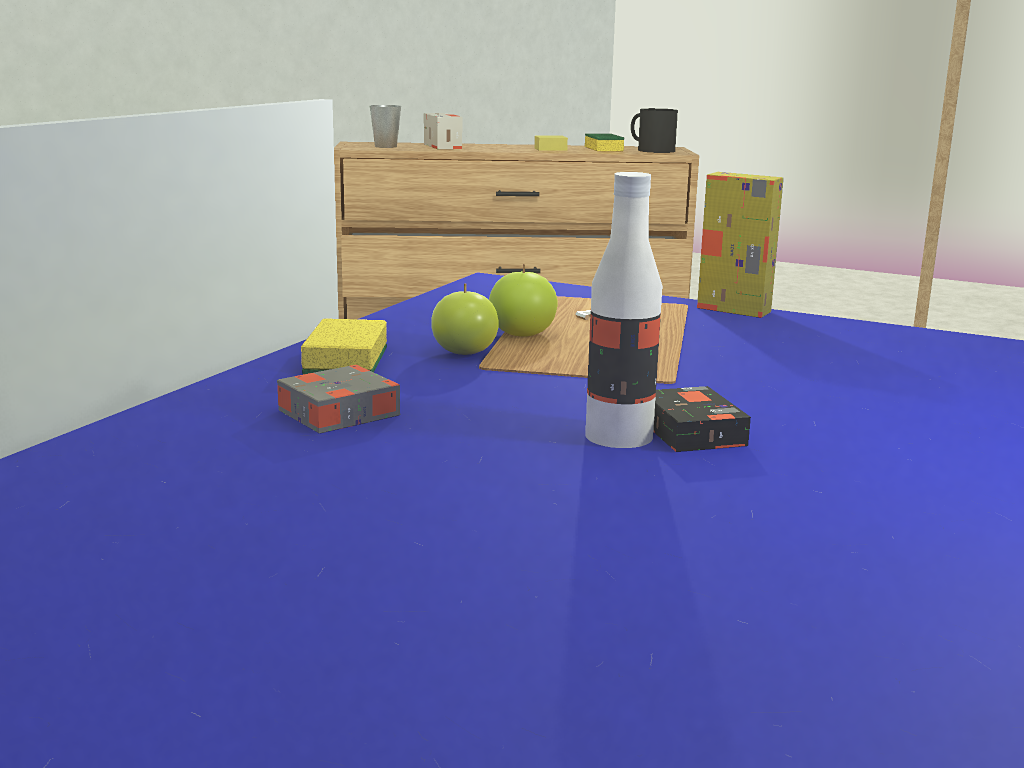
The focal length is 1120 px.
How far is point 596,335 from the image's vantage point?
3.138 ft

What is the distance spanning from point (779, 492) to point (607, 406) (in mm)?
165

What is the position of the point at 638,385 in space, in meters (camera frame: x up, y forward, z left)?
(-0.001, 0.958, -0.108)

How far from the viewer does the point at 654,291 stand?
0.939 meters

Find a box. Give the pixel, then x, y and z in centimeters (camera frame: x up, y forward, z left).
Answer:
(739, 243), at (17.6, 141.0, -28.5)

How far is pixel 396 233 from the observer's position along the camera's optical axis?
9.191ft

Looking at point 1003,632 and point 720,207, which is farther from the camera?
point 720,207

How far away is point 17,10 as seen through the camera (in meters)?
4.056

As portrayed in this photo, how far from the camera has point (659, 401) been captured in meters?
1.007

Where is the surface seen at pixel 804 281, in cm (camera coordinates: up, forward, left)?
(48.5, 531.7, -138.3)

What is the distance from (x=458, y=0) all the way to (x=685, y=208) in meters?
3.345

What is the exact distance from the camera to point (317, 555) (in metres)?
0.766

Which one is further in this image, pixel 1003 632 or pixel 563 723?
pixel 1003 632

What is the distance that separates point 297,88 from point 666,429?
440.8cm

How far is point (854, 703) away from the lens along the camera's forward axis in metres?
0.611

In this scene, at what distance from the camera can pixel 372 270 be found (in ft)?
8.629

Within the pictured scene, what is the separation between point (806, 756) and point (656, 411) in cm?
46.5

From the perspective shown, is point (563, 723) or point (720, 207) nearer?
point (563, 723)
